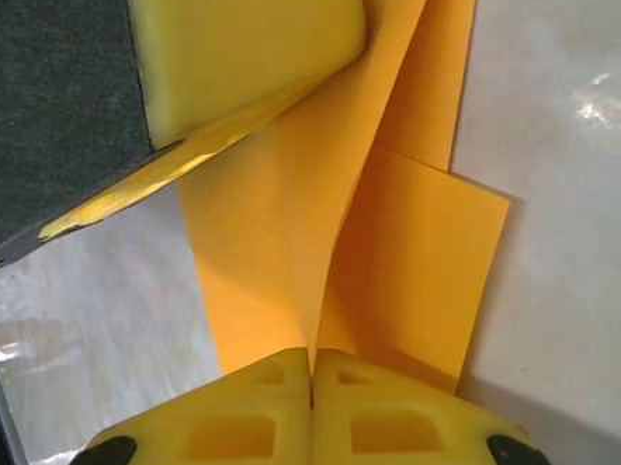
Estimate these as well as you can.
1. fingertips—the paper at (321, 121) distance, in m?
Looks like 0.045 m.
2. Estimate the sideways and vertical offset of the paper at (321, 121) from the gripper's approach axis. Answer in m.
Shift 0.002 m right and 0.036 m up.
